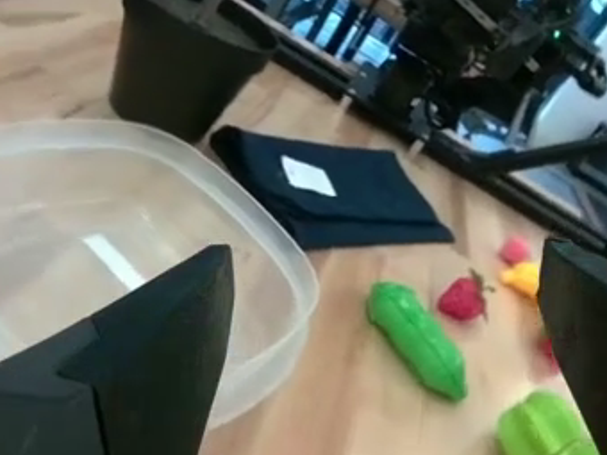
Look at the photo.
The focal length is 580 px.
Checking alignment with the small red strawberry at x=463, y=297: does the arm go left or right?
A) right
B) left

A

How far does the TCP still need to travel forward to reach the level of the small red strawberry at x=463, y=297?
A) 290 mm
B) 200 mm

A

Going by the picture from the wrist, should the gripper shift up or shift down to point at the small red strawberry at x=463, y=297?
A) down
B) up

A

